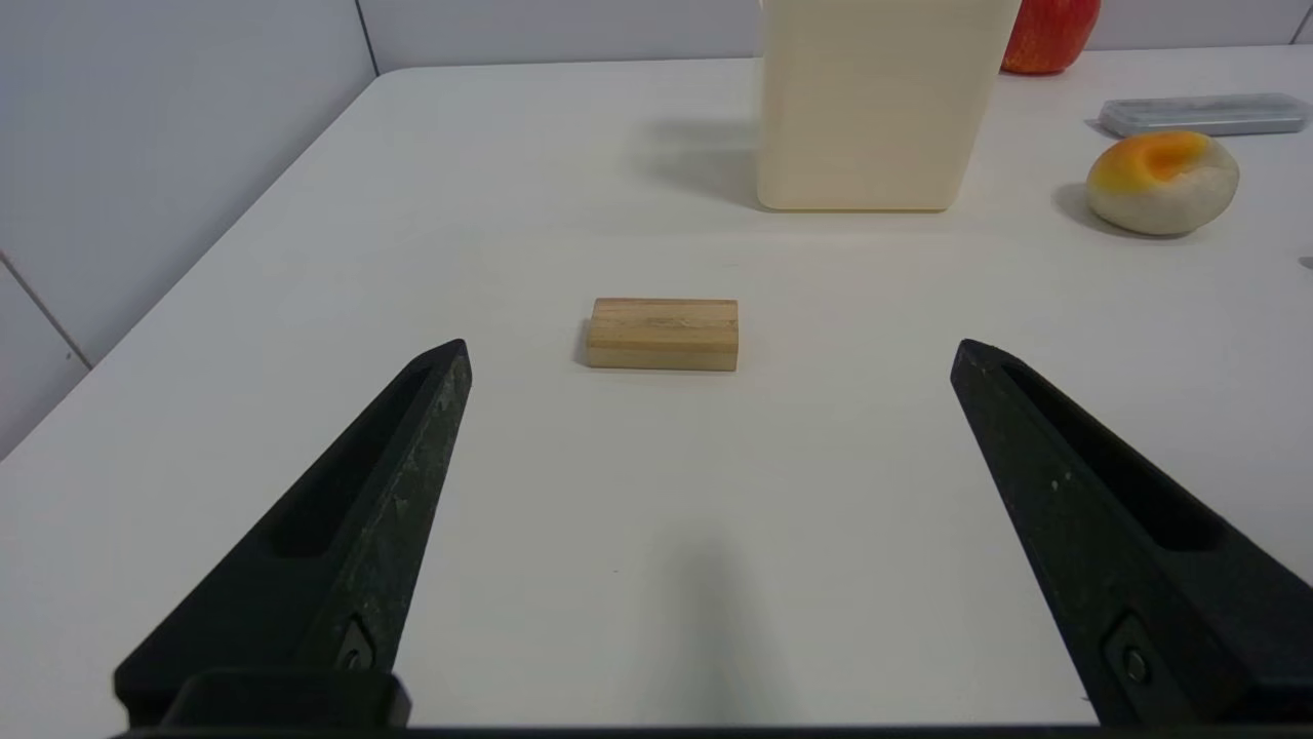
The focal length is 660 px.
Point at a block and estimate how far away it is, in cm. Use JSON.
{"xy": [649, 332], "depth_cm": 27.4}
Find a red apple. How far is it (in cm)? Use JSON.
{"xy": [1064, 34], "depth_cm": 49.7}
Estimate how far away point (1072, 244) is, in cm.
34.0
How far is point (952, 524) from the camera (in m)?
0.217
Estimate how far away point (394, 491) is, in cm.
8.7
